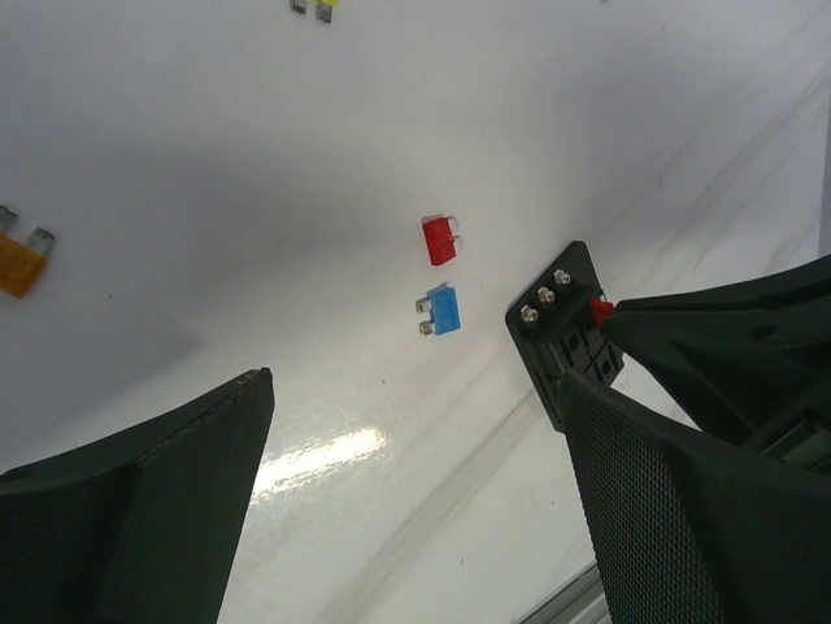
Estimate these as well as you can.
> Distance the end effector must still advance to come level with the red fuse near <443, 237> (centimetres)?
8.2 centimetres in the pointing direction.
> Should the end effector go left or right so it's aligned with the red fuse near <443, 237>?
Confirmed: right.
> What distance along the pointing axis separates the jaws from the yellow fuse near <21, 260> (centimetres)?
That'd be 1.3 centimetres.
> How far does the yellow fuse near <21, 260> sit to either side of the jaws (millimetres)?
It comes to 97 millimetres left.
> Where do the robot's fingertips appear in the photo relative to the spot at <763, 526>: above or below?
The robot's fingertips appear above the spot at <763, 526> in the photo.
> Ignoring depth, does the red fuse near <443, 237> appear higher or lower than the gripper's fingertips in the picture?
In the picture, the red fuse near <443, 237> appears higher than the gripper's fingertips.
